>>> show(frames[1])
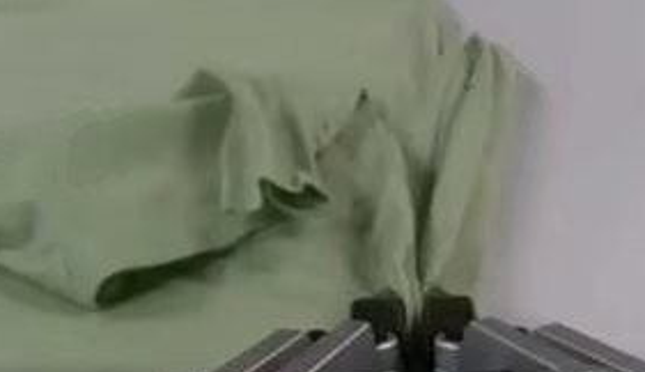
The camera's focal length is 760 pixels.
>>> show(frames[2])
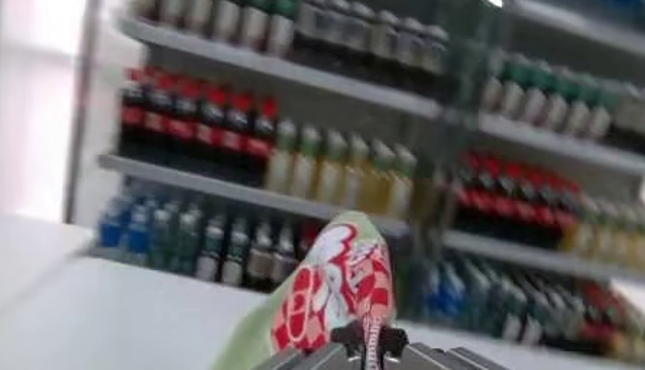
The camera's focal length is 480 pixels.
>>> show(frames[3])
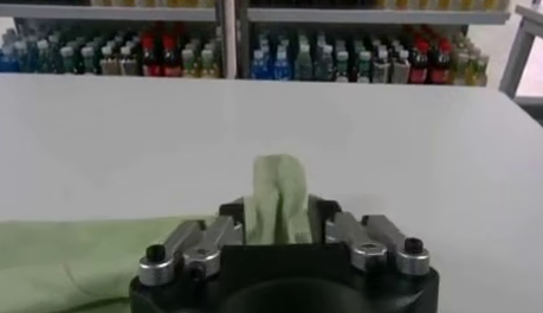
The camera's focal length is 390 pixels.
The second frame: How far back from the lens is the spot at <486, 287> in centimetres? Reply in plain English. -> The depth of the spot at <486, 287> is 147.1 cm.
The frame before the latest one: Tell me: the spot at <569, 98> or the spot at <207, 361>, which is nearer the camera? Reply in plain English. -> Between the spot at <569, 98> and the spot at <207, 361>, the lens is nearest to the spot at <207, 361>.
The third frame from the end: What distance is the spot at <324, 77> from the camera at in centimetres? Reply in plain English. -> Relative to the camera, the spot at <324, 77> sits at a depth of 34.7 cm.
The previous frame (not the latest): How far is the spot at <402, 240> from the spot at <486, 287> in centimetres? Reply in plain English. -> A string stretched from the spot at <402, 240> to the spot at <486, 287> would measure 31.0 cm.
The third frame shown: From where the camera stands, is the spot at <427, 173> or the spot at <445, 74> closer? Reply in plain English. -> Of the spot at <427, 173> and the spot at <445, 74>, nearest the camera position is the spot at <427, 173>.
